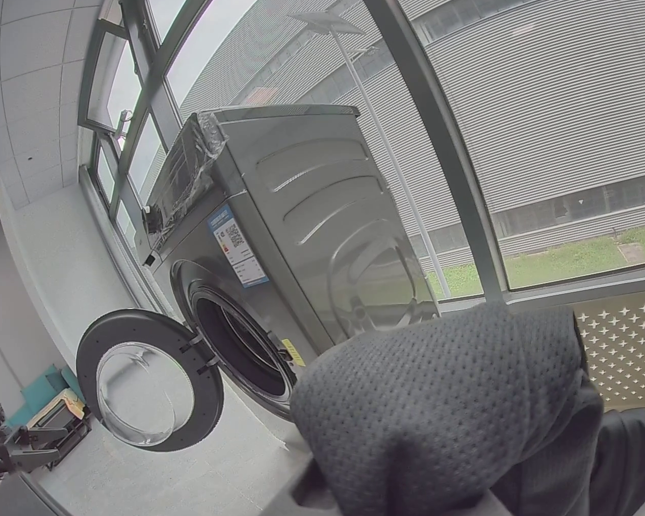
I need the actual distance from the point at (187,132) to the point at (453,41), not the on-screen one.

861 mm

From the camera, how far is the point at (187,132)?

318 mm

Could you estimate how far the point at (445,166) is from the camera?

718 mm

From the camera, how far is the point at (167,282)?

649 mm

For this image, determine the depth of the point at (267,490).

675 mm

Compute the depth of the point at (164,96) in camera coordinates.

1589 mm

